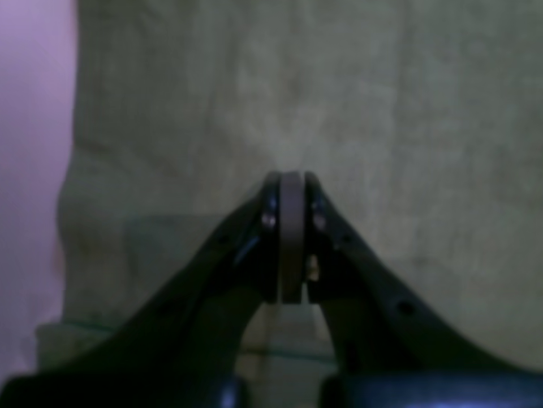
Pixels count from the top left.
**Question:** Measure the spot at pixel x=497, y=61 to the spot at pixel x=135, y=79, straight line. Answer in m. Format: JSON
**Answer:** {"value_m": 0.153}

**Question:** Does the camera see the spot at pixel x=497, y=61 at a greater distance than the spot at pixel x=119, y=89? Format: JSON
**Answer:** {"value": false}

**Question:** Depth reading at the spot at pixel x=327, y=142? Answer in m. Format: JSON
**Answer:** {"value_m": 0.132}

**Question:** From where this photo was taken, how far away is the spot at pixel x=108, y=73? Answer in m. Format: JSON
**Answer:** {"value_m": 0.140}

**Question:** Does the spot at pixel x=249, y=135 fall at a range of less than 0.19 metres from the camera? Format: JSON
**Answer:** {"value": true}

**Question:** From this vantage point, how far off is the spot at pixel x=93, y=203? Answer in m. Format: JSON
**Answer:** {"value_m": 0.143}

